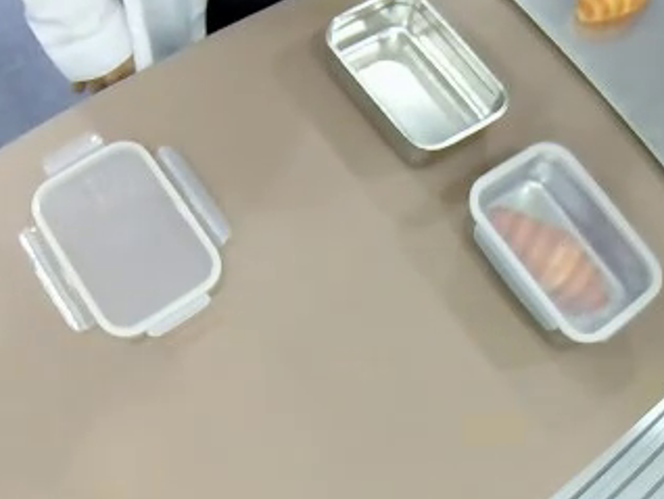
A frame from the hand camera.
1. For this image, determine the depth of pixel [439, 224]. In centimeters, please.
It's about 75.5cm away.
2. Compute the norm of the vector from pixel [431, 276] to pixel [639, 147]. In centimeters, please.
I get 31.3cm.
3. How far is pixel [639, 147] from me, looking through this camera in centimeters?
Roughly 82.5cm from the viewpoint.
